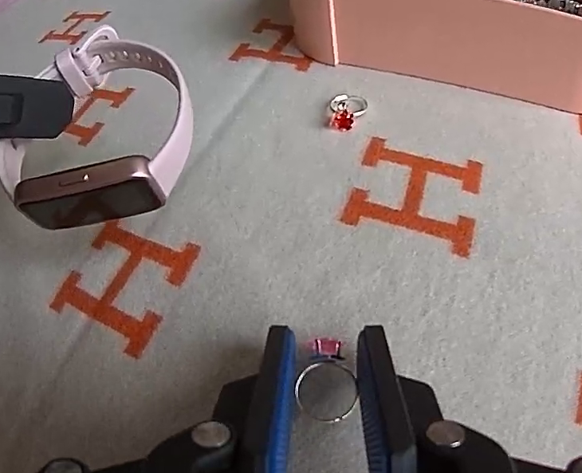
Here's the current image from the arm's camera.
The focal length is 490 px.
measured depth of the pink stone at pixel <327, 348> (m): 0.13
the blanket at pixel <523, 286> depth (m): 0.14
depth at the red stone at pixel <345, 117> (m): 0.19
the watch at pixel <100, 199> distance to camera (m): 0.13
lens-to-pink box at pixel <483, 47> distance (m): 0.18
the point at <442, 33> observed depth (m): 0.19
